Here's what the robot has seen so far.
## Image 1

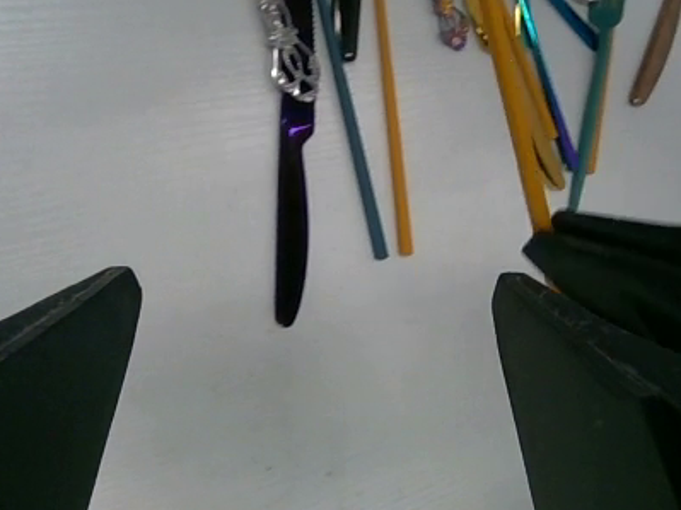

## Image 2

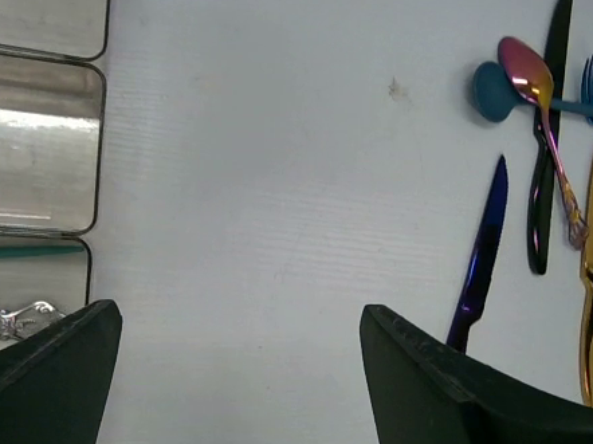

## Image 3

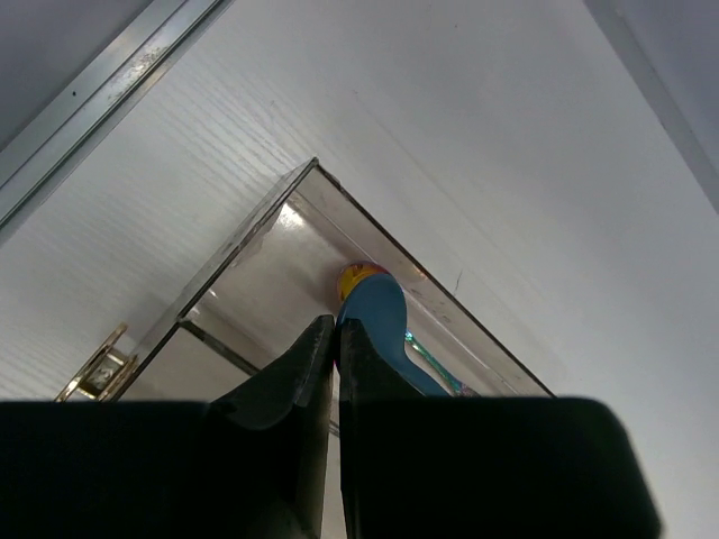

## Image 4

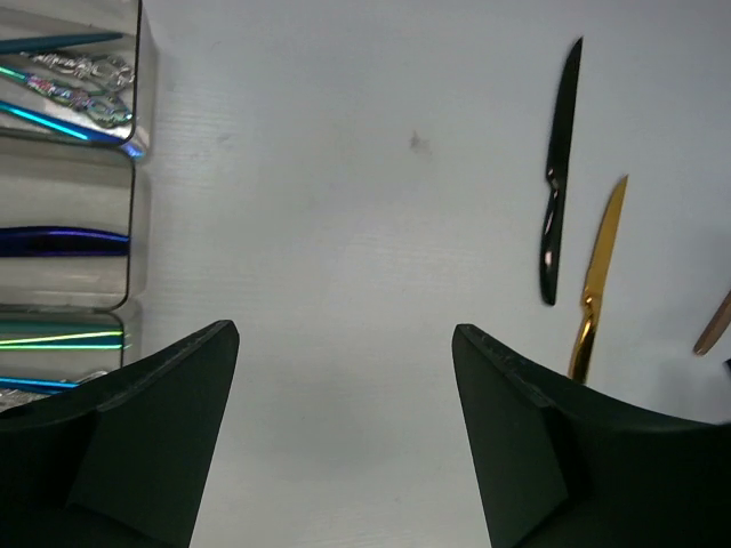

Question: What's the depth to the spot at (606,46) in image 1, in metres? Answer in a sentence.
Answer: Seen from the camera, the spot at (606,46) in image 1 lies at a depth of 0.413m.

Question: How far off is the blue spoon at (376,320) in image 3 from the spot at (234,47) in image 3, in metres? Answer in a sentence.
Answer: Going straight from the spot at (234,47) in image 3 to the blue spoon at (376,320) in image 3 covers 0.149m.

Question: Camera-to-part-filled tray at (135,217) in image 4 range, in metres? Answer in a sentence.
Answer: The distance between the camera and the part-filled tray at (135,217) in image 4 comes out to 0.264m.

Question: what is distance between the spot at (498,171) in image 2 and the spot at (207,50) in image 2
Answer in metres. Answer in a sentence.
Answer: The vector from the spot at (498,171) in image 2 to the spot at (207,50) in image 2 has a length of 0.214m.

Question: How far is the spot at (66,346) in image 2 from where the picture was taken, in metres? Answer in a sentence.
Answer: The distance between the camera and the spot at (66,346) in image 2 comes out to 0.106m.

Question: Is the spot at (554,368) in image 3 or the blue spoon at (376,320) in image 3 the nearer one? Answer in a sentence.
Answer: In the comparison between the spot at (554,368) in image 3 and the blue spoon at (376,320) in image 3, the closer to the camera is the blue spoon at (376,320) in image 3.

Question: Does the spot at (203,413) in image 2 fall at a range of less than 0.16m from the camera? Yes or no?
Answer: no

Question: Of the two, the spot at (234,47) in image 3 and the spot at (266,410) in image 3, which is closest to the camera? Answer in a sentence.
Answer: In the depth comparison of the spot at (234,47) in image 3 and the spot at (266,410) in image 3, the closer one is the spot at (266,410) in image 3.

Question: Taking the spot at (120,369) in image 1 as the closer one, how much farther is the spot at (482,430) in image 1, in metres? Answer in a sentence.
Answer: Relative to the camera, the spot at (482,430) in image 1 is deeper than the spot at (120,369) in image 1 by 0.268m.

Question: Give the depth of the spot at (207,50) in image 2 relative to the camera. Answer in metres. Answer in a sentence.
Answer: Along the camera's viewing axis, the spot at (207,50) in image 2 is 0.311m out.

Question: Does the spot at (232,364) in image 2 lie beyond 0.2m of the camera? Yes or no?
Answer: yes

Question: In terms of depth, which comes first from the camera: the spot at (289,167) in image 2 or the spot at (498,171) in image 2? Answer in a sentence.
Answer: From the camera's viewpoint, the closer of the spot at (289,167) in image 2 and the spot at (498,171) in image 2 is the spot at (289,167) in image 2.

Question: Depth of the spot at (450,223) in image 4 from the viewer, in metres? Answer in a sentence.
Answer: The spot at (450,223) in image 4 appears at a camera distance of 0.330m.

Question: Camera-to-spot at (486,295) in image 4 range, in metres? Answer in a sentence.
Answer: The spot at (486,295) in image 4 lies at roughly 0.344m from the camera.

